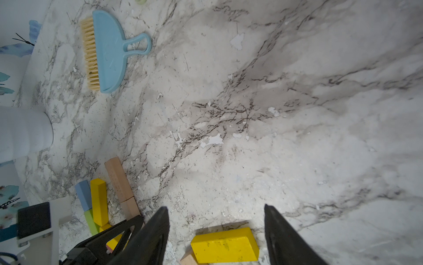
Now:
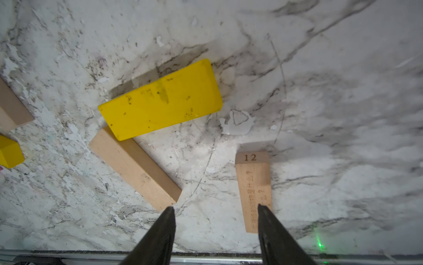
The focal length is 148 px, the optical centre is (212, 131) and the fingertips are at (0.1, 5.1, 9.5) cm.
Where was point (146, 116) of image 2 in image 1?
[216, 254]
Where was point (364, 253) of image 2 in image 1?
out of view
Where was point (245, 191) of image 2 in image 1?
out of view
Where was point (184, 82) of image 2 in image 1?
[237, 242]
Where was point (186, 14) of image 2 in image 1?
[237, 206]
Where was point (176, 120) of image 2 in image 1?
[233, 260]
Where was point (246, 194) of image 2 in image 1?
out of view
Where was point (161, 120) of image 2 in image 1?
[224, 258]
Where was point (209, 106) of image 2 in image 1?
[251, 257]
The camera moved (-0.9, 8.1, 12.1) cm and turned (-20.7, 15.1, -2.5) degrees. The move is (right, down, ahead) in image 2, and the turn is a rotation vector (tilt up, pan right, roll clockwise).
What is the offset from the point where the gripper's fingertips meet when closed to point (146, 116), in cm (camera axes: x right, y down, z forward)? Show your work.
Match in image 1: (216, 254)
Lens distortion: small, but non-square pixels can throw off triangulation
Depth by eye ≈ 10.6 cm
Right of the camera = (x - centre x) * depth / focal length = (146 - 212) * 10.6 / 148 = -4.7 cm
Down from the camera = (y - centre y) * depth / focal length = (116 - 131) * 10.6 / 148 = -1.1 cm
From the fingertips = (right, down, depth) - fingertips = (-4.7, -1.1, 10.6) - (0.1, 5.1, 9.5) = (-4.8, -6.2, 1.1) cm
Would closing now pinch that exact spot? no
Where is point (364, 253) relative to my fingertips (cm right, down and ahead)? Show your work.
Match in image 1: out of view, so can't triangulate
Depth by eye ≈ 14.0 cm
Right of the camera ≈ 14.4 cm
Down from the camera ≈ 10.7 cm
From the fingertips = (right, down, depth) - fingertips = (14.4, 10.7, 14.0) - (0.1, 5.1, 9.5) = (14.3, 5.6, 4.5) cm
Would closing now pinch that exact spot? no
